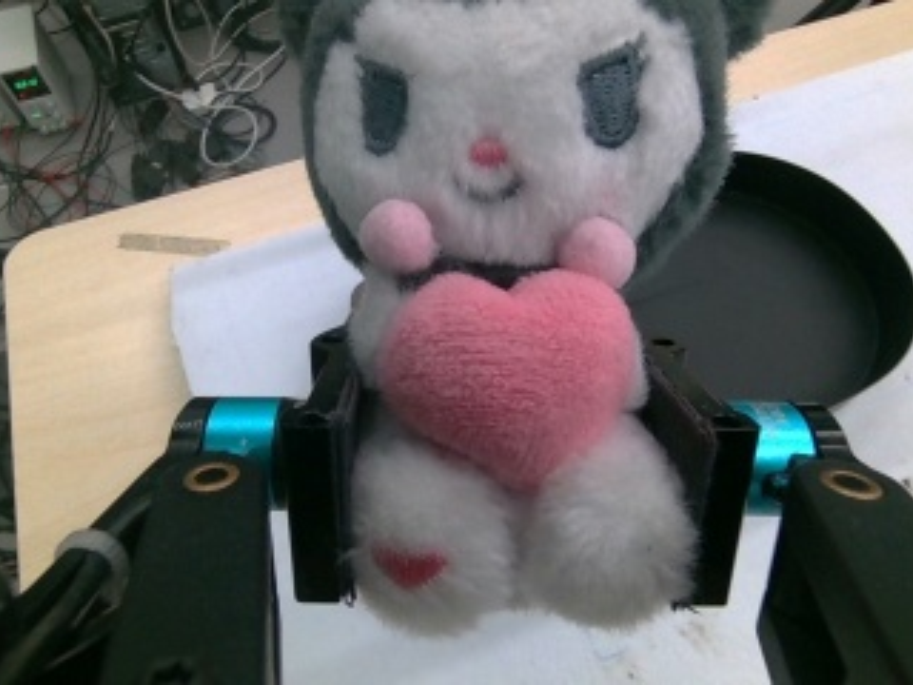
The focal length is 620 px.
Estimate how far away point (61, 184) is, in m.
1.25
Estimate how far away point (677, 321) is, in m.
0.33
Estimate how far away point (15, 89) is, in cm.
121.7
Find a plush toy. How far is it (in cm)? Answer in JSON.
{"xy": [517, 135], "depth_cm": 6.3}
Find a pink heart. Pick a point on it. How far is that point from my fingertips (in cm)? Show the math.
Where the fingertips would meet: pixel (483, 382), depth ≈ 11.4 cm
Pink heart: pixel (509, 363), depth ≈ 5.6 cm
Ahead = object depth − fingertip depth = 5.6 − 11.4 = -5.8 cm
Right of the fingertips ≈ -0.2 cm
Down from the fingertips ≈ -0.5 cm
Straight-line distance = √(ahead² + right² + down²) = √((-5.8)² + (-0.2)² + (-0.5)²) = 5.8 cm
